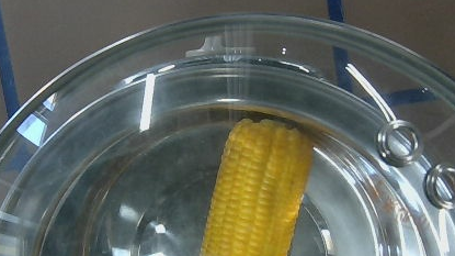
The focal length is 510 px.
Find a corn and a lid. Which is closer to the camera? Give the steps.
Corn: pixel (265, 159), depth ≈ 27.3 cm
Lid: pixel (429, 230), depth ≈ 23.9 cm
Depths: 23.9 < 27.3
Answer: lid
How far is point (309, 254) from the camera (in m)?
0.331
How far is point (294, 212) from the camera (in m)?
0.285
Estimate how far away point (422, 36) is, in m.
0.351
